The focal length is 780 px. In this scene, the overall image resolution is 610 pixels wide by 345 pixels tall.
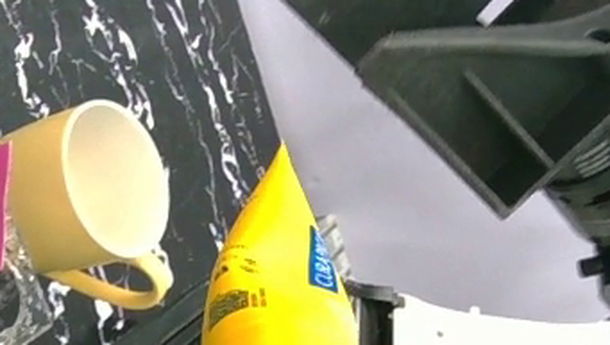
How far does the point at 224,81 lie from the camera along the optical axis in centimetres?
74.7

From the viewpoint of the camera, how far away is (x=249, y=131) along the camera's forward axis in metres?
0.770

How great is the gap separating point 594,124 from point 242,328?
0.179m

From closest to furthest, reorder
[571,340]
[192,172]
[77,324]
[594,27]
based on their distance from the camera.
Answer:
1. [594,27]
2. [77,324]
3. [571,340]
4. [192,172]

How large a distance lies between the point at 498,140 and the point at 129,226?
207mm

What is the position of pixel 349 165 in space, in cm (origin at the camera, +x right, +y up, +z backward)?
(4.9, 0.6, -86.0)

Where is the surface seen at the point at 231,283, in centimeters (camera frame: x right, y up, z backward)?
(-1.5, -2.3, -15.5)

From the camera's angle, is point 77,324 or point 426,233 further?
point 426,233

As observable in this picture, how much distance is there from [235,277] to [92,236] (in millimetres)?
227

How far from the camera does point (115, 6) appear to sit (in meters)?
0.612

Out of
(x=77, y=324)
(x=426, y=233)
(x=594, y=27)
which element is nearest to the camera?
(x=594, y=27)

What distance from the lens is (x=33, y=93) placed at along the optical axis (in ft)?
1.662

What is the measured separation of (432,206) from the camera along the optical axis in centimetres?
84.2

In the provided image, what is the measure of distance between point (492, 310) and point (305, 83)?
0.321 metres

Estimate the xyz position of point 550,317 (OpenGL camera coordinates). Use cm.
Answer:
(26.3, -15.6, -82.1)

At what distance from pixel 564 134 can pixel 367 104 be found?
567 mm

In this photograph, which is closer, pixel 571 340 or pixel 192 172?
pixel 571 340

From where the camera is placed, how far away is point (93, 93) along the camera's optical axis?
1.848ft

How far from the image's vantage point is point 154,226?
41.2 cm

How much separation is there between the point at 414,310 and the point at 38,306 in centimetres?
29.4

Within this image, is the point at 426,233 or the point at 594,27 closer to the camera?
the point at 594,27

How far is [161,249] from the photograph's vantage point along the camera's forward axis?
590 mm

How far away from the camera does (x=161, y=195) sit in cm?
42.4
